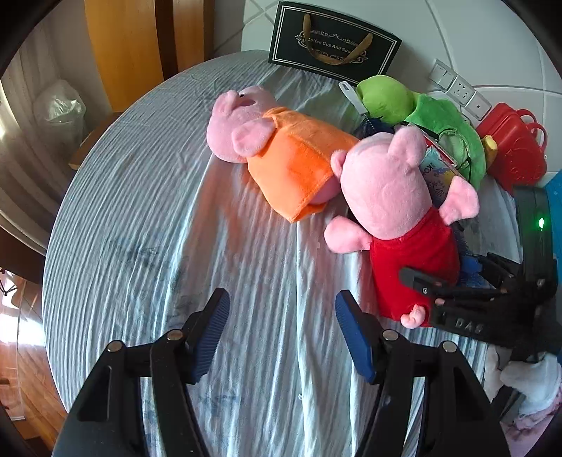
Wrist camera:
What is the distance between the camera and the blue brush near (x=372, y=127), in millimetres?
294 millimetres
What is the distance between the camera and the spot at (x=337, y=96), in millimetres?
355 millimetres
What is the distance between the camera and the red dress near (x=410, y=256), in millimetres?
163 millimetres
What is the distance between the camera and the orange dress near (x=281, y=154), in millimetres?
185 millimetres
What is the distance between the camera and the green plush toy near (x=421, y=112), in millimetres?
252 millimetres
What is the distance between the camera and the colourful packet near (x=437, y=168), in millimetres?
235 millimetres
